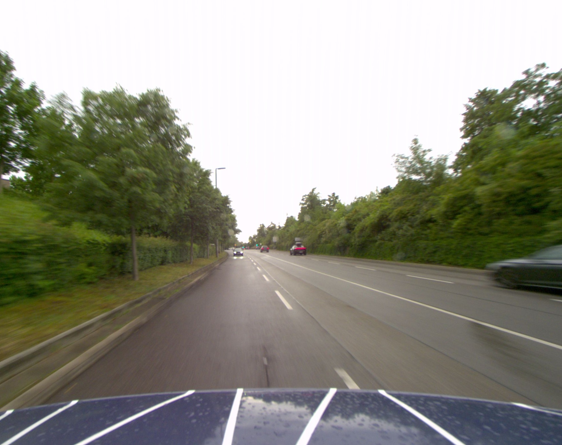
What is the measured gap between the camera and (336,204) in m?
43.8

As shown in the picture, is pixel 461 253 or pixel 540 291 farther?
pixel 461 253

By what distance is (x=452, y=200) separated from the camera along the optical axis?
17007 millimetres

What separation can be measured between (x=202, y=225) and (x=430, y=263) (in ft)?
47.6

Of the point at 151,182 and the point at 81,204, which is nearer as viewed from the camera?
the point at 151,182

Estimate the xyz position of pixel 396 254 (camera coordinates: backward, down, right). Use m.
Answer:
(-22.21, 2.52, 8.47)

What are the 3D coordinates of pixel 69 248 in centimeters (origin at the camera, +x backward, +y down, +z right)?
(-599, 62, -516)

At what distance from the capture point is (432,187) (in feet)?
75.0

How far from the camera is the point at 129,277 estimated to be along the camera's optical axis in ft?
31.5

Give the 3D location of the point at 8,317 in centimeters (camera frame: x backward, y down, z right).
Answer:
(-396, 161, -469)

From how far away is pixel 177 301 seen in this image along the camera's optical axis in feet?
26.6

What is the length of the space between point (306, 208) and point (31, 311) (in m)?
58.3

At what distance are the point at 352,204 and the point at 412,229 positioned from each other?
1773 centimetres

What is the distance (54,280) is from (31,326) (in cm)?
163

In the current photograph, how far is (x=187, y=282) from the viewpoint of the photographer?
11417 mm

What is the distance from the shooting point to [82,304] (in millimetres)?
5577

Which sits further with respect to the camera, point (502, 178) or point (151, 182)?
point (502, 178)

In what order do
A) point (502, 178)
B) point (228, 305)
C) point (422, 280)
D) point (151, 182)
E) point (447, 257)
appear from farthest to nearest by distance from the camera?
point (447, 257) > point (502, 178) > point (422, 280) > point (228, 305) > point (151, 182)

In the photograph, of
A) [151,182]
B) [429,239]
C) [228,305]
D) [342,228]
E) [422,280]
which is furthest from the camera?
[342,228]

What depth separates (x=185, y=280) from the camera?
1146cm

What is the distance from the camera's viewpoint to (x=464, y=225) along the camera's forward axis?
16.3 m

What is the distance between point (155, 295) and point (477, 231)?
53.5 ft

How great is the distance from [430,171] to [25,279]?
84.2 feet
